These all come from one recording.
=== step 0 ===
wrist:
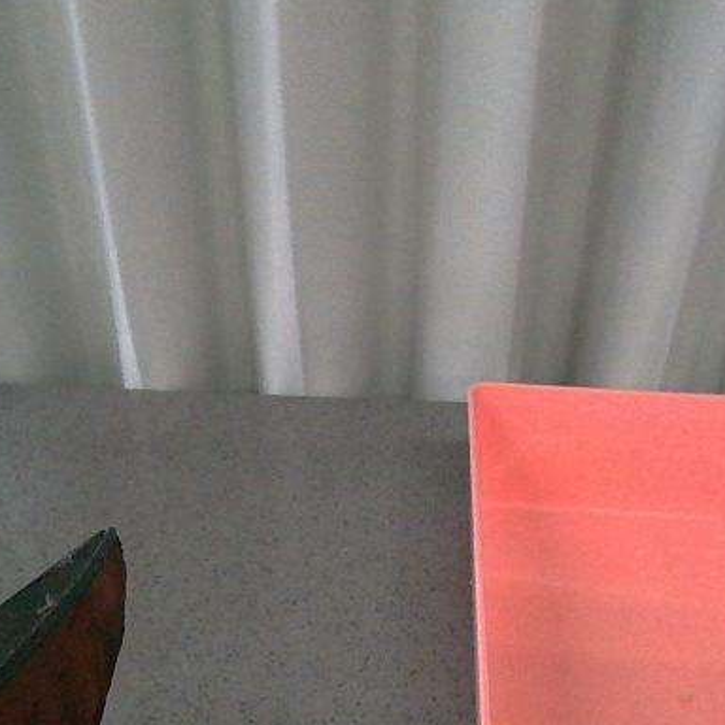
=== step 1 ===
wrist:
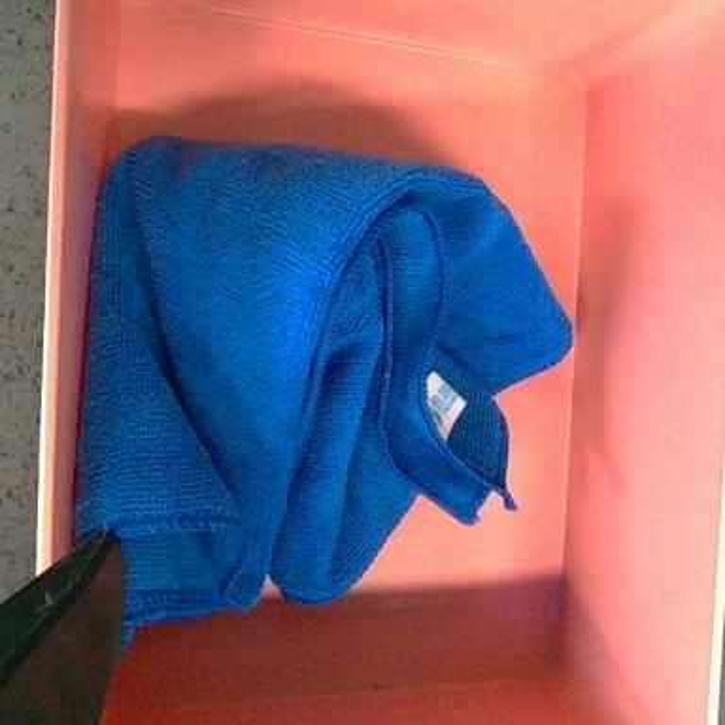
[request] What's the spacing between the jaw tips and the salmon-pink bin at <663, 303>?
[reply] 235 millimetres
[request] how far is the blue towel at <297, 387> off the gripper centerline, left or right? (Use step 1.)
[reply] left 31 millimetres
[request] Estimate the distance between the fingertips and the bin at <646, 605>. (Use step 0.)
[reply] 435 millimetres
